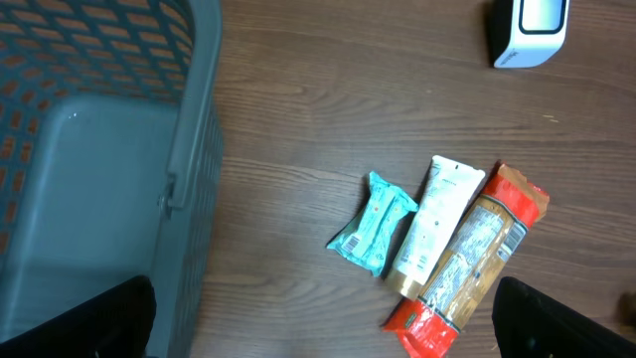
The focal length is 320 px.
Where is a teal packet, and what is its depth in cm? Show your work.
Pixel: (361, 243)
Endpoints: (352, 262), (396, 186)
Apparent span = sqrt((396 - 352)^2 + (262 - 186)^2) = 88 px
True span ≈ 12.1 cm
Depth = focal length * true span / apparent span = 320 * 12.1 / 88 = 44.0 cm
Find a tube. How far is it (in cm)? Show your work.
Pixel: (455, 178)
Endpoints: (396, 291), (460, 163)
Apparent span = sqrt((460 - 396)^2 + (291 - 163)^2) = 143 px
True span ≈ 20.6 cm
Depth = focal length * true span / apparent span = 320 * 20.6 / 143 = 46.1 cm
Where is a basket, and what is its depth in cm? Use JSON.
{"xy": [111, 143], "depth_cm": 43.8}
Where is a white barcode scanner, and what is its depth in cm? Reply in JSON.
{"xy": [529, 21], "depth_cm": 46.4}
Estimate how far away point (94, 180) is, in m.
0.430
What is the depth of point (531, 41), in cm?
47.0
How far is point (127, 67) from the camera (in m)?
0.353
